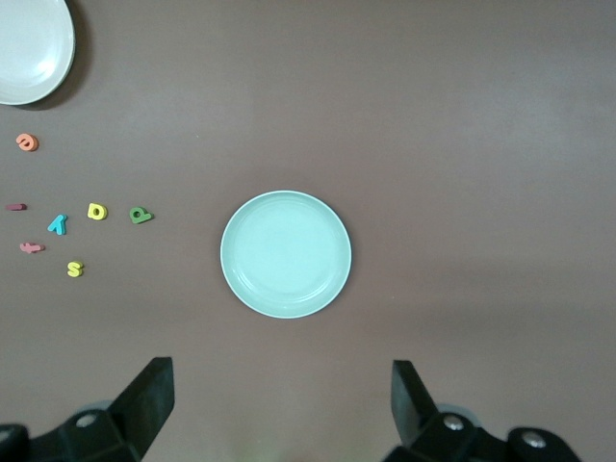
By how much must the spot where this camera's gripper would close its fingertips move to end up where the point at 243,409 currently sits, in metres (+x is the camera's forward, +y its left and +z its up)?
(0.477, 0.106, -0.246)

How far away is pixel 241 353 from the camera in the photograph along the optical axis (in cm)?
62.3

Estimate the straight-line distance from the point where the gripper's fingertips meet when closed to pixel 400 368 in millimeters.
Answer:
52

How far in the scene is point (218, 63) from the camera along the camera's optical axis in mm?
546

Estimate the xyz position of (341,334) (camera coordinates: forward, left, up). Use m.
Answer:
(0.610, -0.050, -0.167)

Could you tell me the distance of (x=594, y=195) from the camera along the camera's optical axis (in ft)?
1.826

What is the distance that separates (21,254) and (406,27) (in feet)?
2.300

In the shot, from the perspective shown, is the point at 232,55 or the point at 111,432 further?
the point at 232,55

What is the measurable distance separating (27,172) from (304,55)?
47.1cm

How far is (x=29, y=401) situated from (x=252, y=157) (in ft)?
1.935

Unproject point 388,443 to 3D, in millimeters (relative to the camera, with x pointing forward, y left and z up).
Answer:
(640, -135, -365)

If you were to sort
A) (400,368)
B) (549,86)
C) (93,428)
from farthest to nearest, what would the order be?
(549,86), (400,368), (93,428)

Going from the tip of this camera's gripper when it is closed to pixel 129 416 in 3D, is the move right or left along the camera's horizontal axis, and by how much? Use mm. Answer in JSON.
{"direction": "left", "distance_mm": 45}

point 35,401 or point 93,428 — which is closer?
point 93,428

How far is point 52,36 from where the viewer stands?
54.1 centimetres

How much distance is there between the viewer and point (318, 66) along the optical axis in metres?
0.541

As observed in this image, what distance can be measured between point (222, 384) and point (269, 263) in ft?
0.764

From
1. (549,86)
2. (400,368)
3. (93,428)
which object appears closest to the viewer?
(93,428)

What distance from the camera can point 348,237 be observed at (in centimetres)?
58.2

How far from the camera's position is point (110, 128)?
56.8 centimetres

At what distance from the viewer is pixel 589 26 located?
519 mm

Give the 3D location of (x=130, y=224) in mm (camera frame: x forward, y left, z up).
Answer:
(593, 288, 12)

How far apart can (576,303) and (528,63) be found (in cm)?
37.7

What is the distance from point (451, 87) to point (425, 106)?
1.79 inches

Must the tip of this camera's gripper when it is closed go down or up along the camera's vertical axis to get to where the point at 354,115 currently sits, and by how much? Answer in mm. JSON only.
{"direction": "up", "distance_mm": 232}

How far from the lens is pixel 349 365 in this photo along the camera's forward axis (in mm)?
618

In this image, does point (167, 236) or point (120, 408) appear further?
point (167, 236)
